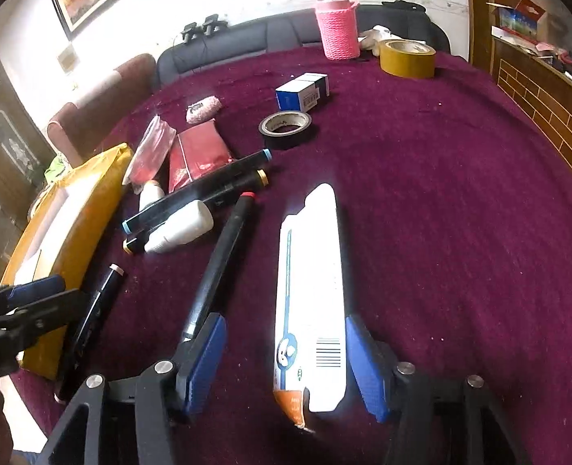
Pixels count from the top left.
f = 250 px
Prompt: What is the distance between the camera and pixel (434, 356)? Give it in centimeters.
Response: 10.8 cm

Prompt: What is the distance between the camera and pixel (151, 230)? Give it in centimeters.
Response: 19.3 cm

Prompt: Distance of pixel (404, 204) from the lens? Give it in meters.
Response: 0.176 m

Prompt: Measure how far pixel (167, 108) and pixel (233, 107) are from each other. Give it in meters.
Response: 0.226 m

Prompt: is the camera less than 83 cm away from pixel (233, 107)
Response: Yes

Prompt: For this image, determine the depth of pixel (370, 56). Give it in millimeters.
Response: 432 mm

